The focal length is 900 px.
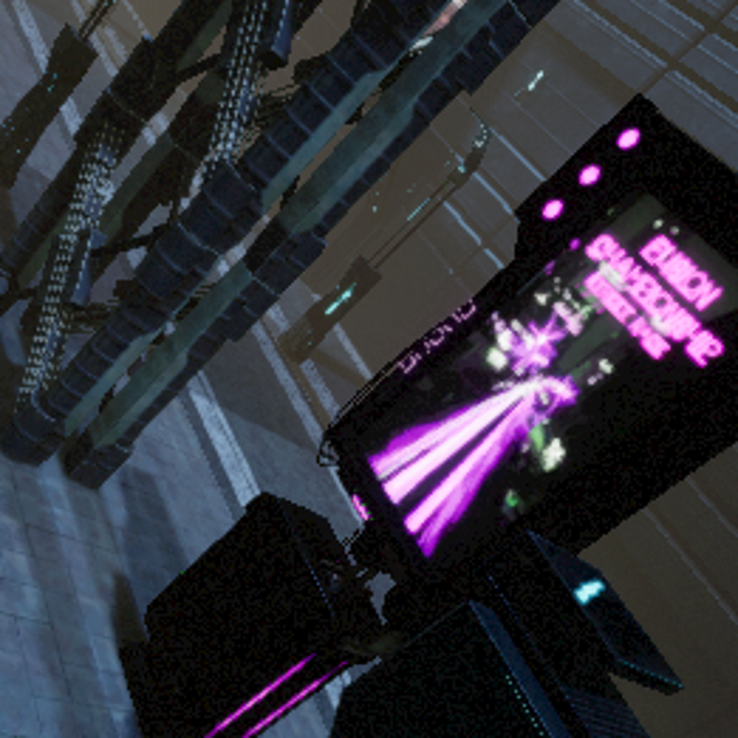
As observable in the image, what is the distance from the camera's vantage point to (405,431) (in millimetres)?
7417

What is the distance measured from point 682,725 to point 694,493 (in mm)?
4374

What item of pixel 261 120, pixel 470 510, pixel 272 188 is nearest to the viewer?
pixel 470 510

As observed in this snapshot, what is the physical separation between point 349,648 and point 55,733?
2.49 meters

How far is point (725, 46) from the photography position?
22.7 metres

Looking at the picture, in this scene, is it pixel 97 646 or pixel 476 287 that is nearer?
pixel 97 646

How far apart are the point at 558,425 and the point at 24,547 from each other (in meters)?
4.90

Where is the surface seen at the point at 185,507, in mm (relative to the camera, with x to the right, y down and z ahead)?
(-2350, 1764, 11284)

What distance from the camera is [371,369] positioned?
2526 centimetres

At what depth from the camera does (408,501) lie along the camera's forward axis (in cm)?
713

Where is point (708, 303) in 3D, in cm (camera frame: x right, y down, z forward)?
(203, -32, 650)

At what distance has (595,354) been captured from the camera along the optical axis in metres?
6.79

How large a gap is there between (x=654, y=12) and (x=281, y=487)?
15.6m

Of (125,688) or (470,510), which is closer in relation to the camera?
(470,510)

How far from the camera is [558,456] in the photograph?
6.61m

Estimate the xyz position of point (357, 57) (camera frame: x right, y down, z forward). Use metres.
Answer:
(-0.20, -2.43, 8.09)

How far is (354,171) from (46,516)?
14.5ft

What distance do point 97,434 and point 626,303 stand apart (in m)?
5.38

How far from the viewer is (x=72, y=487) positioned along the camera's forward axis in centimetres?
955

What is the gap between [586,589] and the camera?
597cm

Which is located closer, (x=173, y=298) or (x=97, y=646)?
(x=97, y=646)

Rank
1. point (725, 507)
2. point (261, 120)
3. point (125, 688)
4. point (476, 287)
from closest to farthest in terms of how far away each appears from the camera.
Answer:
1. point (125, 688)
2. point (261, 120)
3. point (725, 507)
4. point (476, 287)

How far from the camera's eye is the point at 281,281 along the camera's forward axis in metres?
9.11
